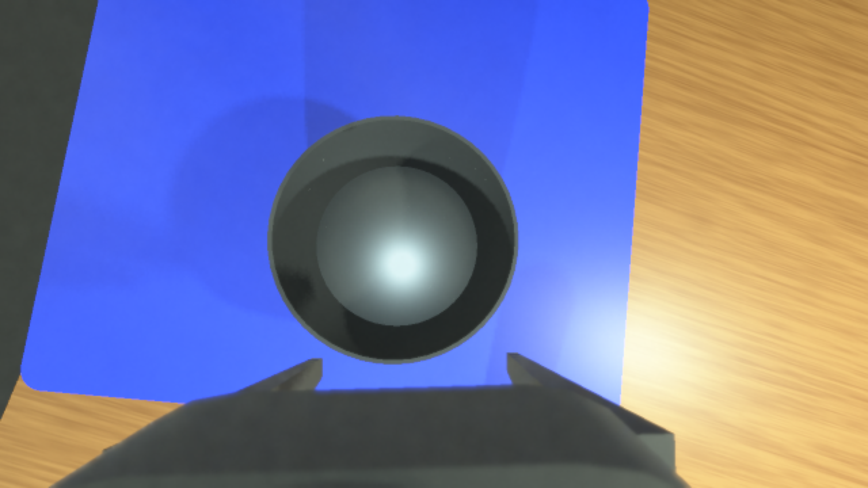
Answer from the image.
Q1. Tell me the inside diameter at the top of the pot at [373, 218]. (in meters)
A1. 0.142 m

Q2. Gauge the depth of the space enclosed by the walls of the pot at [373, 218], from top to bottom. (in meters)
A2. 0.063 m

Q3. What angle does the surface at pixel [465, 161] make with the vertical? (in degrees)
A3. 4 deg

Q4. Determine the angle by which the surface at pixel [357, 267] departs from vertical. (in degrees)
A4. 90 deg

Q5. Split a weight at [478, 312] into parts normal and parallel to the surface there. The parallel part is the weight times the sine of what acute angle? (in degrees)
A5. 86 deg

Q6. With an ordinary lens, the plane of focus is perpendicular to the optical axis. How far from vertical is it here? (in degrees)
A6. 84 deg

